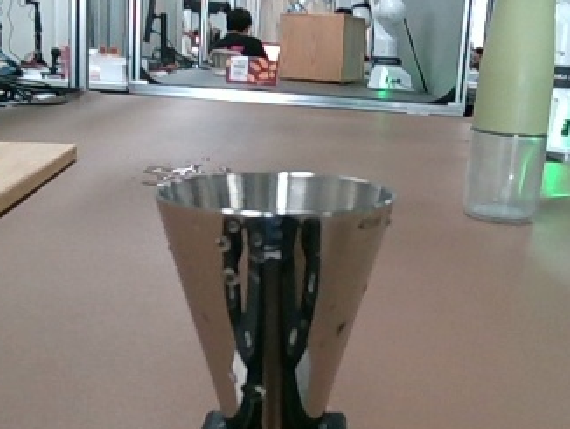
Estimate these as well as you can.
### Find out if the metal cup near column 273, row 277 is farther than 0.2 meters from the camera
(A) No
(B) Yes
(A) No

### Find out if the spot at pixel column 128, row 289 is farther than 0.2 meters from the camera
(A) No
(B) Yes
(B) Yes

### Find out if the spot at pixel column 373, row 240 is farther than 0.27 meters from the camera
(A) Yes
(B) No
(B) No

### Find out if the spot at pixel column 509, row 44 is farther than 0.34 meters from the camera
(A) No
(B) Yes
(B) Yes

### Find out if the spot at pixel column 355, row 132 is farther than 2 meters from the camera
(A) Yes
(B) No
(B) No

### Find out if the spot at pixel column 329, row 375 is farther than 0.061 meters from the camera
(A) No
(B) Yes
(B) Yes

